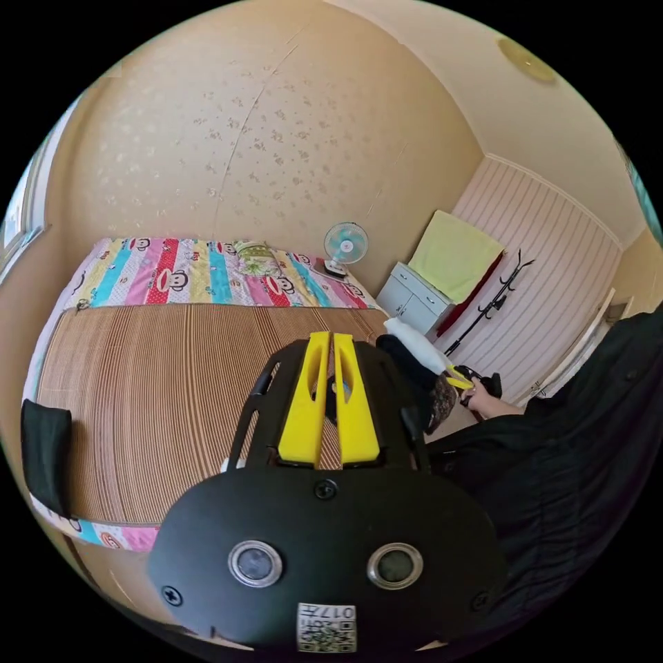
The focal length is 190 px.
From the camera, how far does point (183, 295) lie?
32.59 inches

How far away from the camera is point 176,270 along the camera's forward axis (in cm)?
91.8

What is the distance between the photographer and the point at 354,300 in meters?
1.65

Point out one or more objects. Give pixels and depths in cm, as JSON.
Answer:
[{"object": "striped bamboo mat", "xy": [173, 387], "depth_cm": 52.0}, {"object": "small fan", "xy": [346, 243], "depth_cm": 169.5}, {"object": "white cabinet", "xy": [414, 300], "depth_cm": 254.9}, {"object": "patterned sheet", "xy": [200, 273], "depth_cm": 101.4}]

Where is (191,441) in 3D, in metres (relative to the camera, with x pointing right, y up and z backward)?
(-0.431, -0.311, -0.441)

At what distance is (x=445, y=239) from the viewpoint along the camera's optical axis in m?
2.26

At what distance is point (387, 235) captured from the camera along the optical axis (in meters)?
2.28

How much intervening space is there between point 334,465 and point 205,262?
1403 millimetres

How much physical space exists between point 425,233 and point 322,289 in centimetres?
204.6

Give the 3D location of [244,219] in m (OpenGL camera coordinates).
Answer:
(-0.765, 1.011, -1.375)

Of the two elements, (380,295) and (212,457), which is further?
(380,295)

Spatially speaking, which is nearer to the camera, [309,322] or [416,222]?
[309,322]

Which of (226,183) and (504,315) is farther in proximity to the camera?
(504,315)

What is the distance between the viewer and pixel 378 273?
8.961 feet

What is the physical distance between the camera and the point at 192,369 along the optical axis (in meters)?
0.61

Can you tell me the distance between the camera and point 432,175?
1787 millimetres

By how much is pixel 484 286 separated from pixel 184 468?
3.22m

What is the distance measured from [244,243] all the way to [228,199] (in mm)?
396
